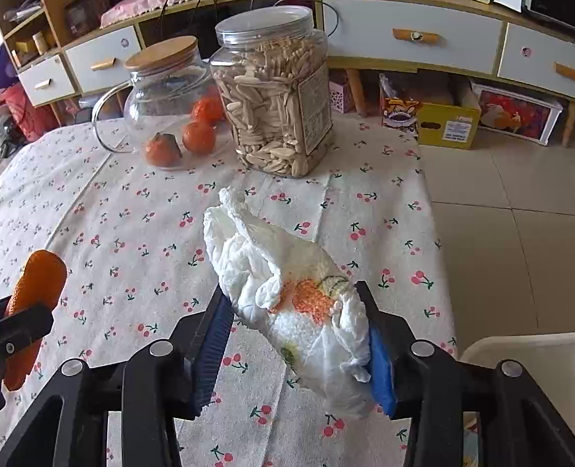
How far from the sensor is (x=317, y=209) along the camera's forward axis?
27.2cm

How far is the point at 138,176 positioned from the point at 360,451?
1.157 feet

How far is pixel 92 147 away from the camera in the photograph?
392 mm

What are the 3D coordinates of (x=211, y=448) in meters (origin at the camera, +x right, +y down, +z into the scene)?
(-0.050, 0.142, 0.165)

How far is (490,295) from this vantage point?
20.02 inches

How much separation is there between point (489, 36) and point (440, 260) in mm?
709

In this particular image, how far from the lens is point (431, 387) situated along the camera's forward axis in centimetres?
6.1

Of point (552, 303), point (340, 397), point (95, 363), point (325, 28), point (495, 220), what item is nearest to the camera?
point (340, 397)

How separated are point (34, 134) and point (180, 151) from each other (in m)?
1.52

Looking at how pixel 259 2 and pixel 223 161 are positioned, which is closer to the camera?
pixel 223 161

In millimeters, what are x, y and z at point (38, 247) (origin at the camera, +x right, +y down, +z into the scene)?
(-299, 22, 285)

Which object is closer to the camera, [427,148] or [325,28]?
[325,28]

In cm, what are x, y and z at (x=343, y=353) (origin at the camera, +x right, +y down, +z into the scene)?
(1.6, 3.6, 8.7)

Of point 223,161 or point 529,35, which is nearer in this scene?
point 223,161

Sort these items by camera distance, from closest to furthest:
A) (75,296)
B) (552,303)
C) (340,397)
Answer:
(340,397)
(75,296)
(552,303)

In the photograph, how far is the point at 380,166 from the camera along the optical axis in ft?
0.98

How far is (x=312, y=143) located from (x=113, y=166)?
0.858ft

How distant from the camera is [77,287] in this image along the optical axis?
25.3cm

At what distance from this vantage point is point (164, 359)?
7.1 centimetres

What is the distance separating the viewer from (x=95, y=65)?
81.0cm

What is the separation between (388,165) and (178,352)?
28.0 cm

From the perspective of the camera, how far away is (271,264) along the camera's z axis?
9.8 centimetres

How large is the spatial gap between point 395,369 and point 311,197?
221mm
